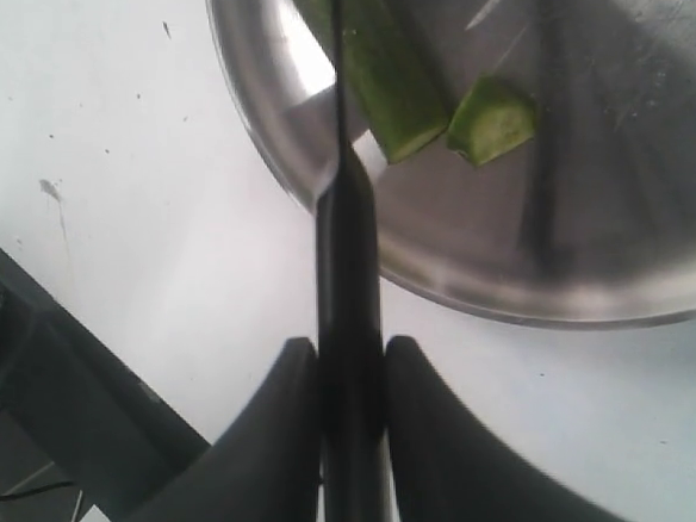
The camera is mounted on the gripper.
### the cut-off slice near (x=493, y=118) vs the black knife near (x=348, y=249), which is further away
The farther one is the cut-off slice.

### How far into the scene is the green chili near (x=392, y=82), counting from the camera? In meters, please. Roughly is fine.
About 0.20m.

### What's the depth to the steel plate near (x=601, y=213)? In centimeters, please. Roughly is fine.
I'd say 21cm.

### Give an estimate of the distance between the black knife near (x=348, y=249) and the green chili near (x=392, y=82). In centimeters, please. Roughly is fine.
That's roughly 11cm.

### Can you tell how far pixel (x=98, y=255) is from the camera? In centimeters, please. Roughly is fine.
About 34cm.

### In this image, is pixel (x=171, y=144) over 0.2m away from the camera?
yes

